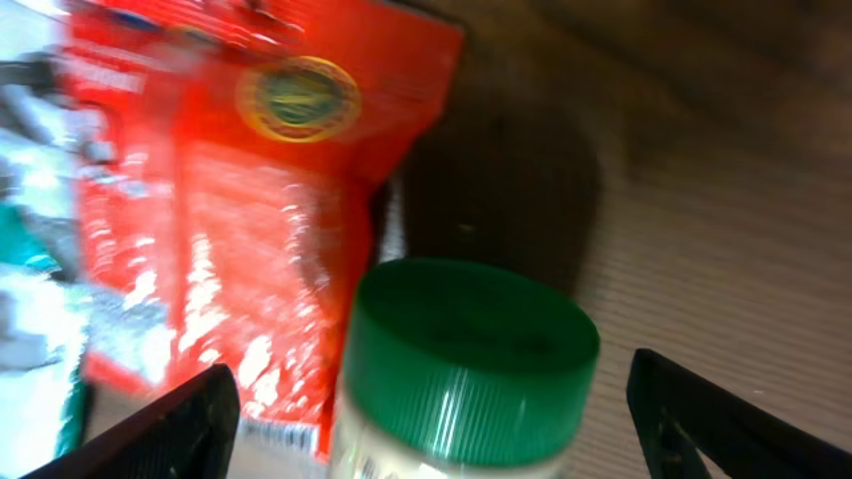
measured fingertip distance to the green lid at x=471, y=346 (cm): 1.6
